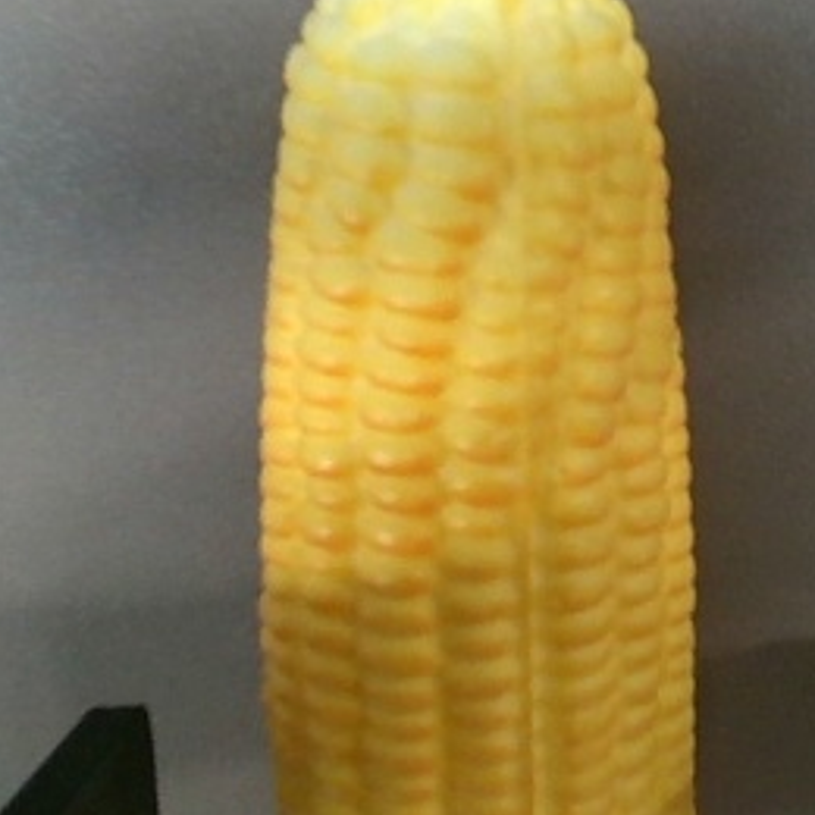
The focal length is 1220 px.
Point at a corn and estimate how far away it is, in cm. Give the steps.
Location: (474, 465)
Endpoints: (264, 349), (681, 349)
Size in pixels = 681 − 264 = 417 px
Physical size ≈ 4.5 cm
Distance = focal length × physical size ÷ size in pixels = 1220 × 4.5 ÷ 417 = 13.2 cm
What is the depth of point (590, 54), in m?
0.123
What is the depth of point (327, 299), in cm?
12.4
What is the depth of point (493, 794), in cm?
13.0
